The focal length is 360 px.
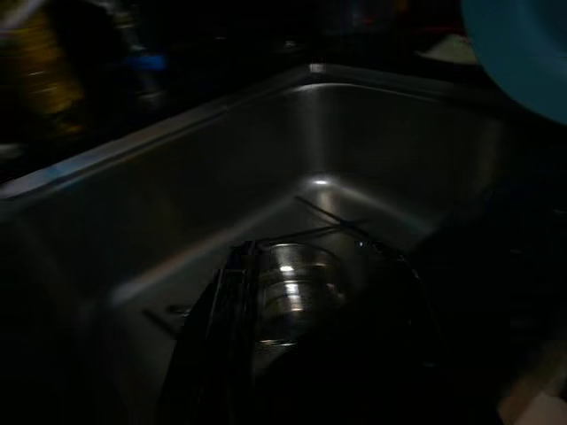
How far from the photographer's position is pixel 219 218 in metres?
0.46

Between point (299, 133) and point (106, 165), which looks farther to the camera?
point (299, 133)

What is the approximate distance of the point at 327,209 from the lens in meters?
0.49

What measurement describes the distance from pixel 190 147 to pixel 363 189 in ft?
0.78

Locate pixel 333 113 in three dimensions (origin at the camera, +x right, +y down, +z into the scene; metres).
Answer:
(0.062, -0.126, 0.470)

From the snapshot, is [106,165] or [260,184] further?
[260,184]

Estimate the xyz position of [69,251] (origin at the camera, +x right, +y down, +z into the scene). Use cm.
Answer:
(-21.0, 4.0, 35.1)

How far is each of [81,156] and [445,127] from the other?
1.162 feet

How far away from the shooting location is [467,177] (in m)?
0.38

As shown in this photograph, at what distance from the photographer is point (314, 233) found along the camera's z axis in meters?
0.45

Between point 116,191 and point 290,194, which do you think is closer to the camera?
point 116,191

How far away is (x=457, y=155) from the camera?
37.1 centimetres

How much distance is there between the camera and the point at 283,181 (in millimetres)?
501

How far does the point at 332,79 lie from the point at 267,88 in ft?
0.28

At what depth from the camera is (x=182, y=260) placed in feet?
1.44

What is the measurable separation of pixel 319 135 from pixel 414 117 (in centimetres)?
14.0

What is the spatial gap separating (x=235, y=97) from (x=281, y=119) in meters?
0.07

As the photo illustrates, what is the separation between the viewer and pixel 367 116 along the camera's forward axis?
1.439 feet

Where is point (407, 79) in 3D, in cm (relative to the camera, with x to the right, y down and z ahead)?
(13.1, -14.2, 38.9)

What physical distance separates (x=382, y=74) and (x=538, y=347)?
1.120 ft

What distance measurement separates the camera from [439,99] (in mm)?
356
